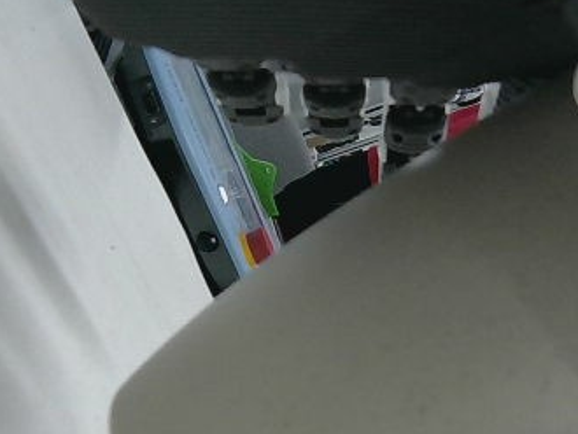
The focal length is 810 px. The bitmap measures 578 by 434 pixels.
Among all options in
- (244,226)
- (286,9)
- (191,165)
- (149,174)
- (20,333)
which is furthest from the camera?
(244,226)

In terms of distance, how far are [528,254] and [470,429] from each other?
0.03m

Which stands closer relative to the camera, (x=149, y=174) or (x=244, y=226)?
(x=149, y=174)

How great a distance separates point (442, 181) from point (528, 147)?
1.3cm

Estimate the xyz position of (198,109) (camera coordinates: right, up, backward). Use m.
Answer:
(-0.073, 0.087, -0.675)

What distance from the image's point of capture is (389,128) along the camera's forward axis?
0.17 meters

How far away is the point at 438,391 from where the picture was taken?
112 millimetres

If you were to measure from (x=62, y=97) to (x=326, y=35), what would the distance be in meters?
0.31

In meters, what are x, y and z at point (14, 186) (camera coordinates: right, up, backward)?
(-0.094, 0.010, -0.285)

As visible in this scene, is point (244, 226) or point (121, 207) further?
point (244, 226)

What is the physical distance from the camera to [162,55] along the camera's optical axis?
0.59 meters

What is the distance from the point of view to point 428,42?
87 millimetres

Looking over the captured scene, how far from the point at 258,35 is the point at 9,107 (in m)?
0.24

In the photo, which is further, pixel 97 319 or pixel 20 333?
pixel 97 319

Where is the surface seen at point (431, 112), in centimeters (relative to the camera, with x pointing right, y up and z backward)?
(2.8, 2.0, -16.1)

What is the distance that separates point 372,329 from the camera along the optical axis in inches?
4.62

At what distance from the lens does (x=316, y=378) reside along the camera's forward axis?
0.394ft

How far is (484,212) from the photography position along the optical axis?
0.11m

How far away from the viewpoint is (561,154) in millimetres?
112

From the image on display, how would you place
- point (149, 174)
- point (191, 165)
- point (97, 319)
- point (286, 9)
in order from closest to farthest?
point (286, 9) → point (97, 319) → point (149, 174) → point (191, 165)

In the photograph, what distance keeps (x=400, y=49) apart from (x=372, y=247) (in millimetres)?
41

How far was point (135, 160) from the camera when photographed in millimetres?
460

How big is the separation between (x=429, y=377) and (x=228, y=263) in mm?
502
